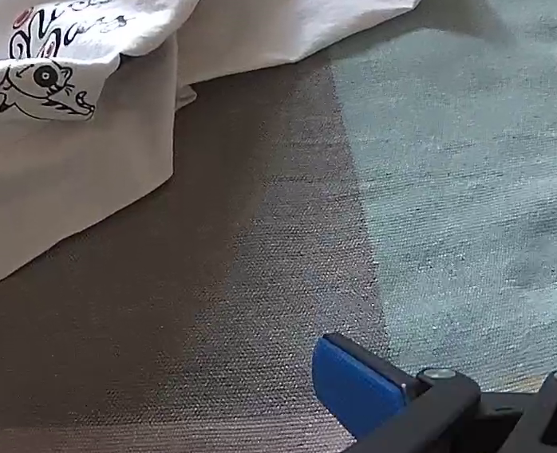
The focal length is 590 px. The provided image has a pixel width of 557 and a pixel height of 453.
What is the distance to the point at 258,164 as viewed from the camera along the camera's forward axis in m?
0.250

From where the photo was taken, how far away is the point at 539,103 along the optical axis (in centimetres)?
26.0

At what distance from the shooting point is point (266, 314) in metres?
0.212

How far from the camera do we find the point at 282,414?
0.192m

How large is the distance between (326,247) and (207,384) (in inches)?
2.68

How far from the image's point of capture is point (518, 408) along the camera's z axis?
8.9 cm

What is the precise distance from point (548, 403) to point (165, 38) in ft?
0.676

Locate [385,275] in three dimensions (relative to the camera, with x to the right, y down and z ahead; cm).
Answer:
(4.0, 1.8, 21.9)

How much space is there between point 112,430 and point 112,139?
11.8 cm

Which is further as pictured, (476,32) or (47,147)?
(476,32)

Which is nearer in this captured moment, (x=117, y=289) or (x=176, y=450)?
(x=176, y=450)

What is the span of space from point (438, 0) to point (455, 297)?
180 mm

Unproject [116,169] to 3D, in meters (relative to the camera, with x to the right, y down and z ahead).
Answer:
(-0.066, -0.023, 0.238)

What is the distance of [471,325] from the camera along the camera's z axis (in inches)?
8.05

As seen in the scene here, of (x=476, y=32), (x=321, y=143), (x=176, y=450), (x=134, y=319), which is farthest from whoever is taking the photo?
(x=476, y=32)

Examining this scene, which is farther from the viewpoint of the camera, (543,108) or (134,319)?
(543,108)

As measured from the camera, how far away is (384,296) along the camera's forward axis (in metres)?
0.214

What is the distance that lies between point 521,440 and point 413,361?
127mm

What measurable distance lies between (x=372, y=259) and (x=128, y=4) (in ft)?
0.505

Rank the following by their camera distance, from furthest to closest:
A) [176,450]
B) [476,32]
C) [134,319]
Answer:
[476,32], [134,319], [176,450]

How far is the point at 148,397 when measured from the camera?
0.637 feet

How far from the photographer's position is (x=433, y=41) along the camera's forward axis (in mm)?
289

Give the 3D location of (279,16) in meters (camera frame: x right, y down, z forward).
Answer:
(0.004, -0.111, 0.305)
